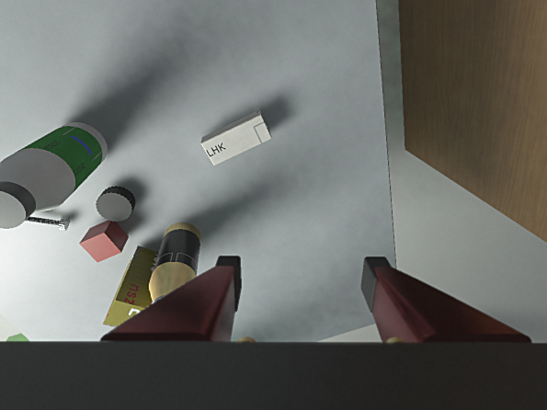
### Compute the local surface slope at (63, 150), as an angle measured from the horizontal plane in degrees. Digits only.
90

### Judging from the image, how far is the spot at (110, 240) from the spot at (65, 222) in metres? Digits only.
0.056

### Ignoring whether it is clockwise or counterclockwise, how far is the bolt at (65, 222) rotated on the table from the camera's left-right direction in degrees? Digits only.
17

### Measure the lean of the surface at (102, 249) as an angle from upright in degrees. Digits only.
90

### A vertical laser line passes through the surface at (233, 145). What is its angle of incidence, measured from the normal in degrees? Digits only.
0

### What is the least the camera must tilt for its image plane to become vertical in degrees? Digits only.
60

